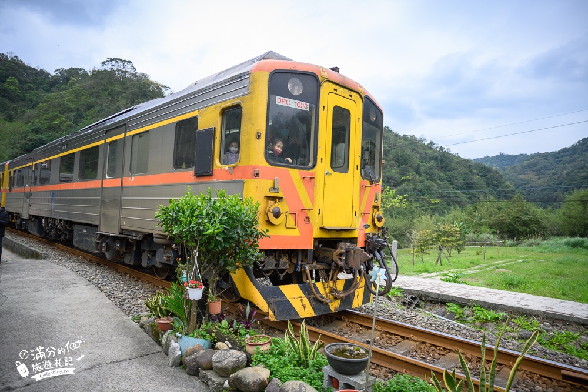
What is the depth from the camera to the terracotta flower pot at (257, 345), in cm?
390.2
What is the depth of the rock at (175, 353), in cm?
382.8
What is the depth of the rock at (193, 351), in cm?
383.6
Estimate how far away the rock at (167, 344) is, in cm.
413.7
